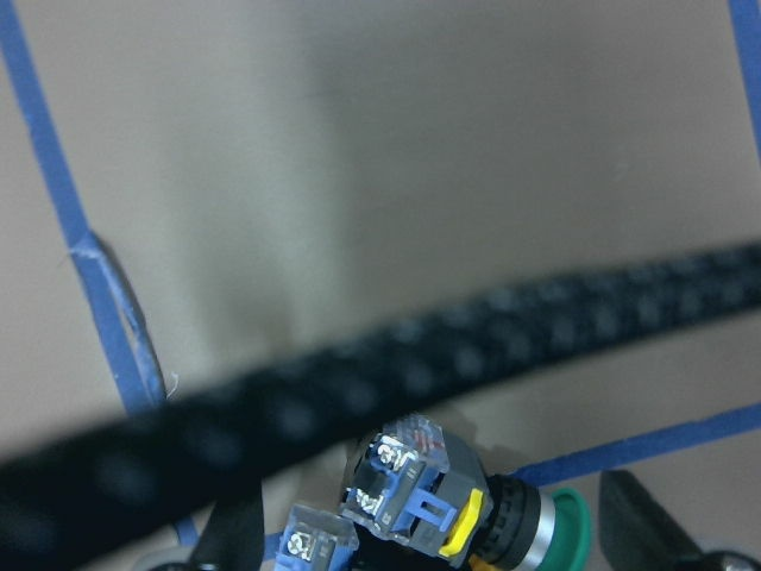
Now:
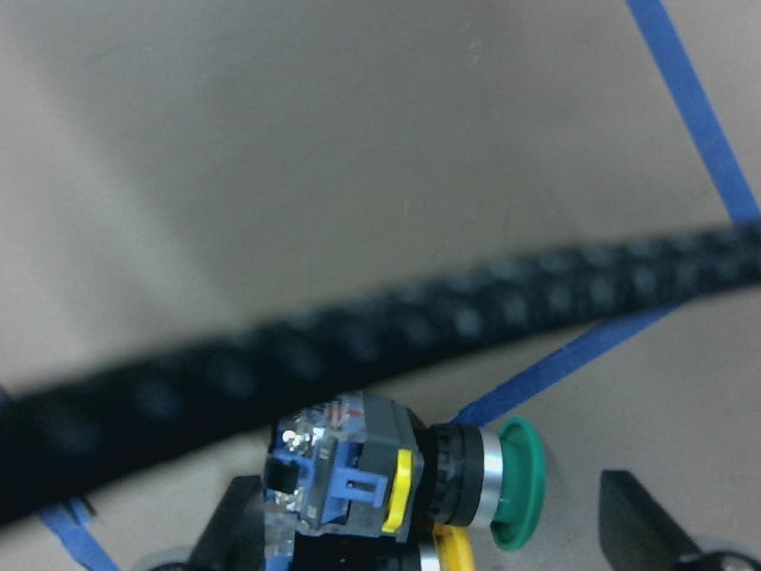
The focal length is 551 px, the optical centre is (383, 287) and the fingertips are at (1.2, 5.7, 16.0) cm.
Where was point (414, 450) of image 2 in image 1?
[485, 492]
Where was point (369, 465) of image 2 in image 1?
[444, 494]
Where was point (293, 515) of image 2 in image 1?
[368, 517]
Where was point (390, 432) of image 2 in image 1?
[468, 471]
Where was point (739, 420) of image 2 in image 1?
out of view
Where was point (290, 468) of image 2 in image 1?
[379, 476]
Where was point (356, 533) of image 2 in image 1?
[415, 548]
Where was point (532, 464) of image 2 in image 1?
[579, 535]
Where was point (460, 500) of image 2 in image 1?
[511, 547]
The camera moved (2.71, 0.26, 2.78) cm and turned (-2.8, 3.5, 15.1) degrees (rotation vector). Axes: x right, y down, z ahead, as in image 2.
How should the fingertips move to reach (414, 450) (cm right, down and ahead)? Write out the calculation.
Match in image 1: (485, 492)
Lens distortion: small
With the camera's turn undone = (485, 492) rotated by (2.8, -3.5, -15.1) degrees = (494, 432)
Shift in x = 494 - 414 = 80 px
Pixels from centre = 494 - 383 = 111 px
Depth = (focal length * move right - pixels from centre * move ahead) / shift = (551 * 2.71 - 111 * 2.78) / 80 = (1493.21 - 308.58) / 80 = 1184.63 / 80 = 14.8 cm
Right of the camera = (x - centre x) * depth / focal length = (414 - 383) * 14.8 / 551 = 0.8 cm
Down from the camera = (y - centre y) * depth / focal length = (450 - 287) * 14.8 / 551 = 4.4 cm
Offset = (right, down, depth) - fingertips = (0.8, 4.4, 14.8) - (1.2, 5.7, 16.0) = (-0.4, -1.3, -1.2) cm
Between the fingers? maybe
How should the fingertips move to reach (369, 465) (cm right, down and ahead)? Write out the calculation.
Match in image 1: (444, 494)
Lens distortion: small
With the camera's turn undone = (444, 494) rotated by (2.8, -3.5, -15.1) degrees = (457, 445)
Shift in x = 457 - 369 = 88 px
Pixels from centre = 457 - 383 = 74 px
Depth = (focal length * move right - pixels from centre * move ahead) / shift = (551 * 2.71 - 74 * 2.78) / 88 = (1493.21 - 205.72) / 88 = 1287.49 / 88 = 14.6 cm
Right of the camera = (x - centre x) * depth / focal length = (369 - 383) * 14.6 / 551 = -0.4 cm
Down from the camera = (y - centre y) * depth / focal length = (465 - 287) * 14.6 / 551 = 4.7 cm
Offset = (right, down, depth) - fingertips = (-0.4, 4.7, 14.6) - (1.2, 5.7, 16.0) = (-1.6, -1.0, -1.4) cm
Between the fingers? maybe
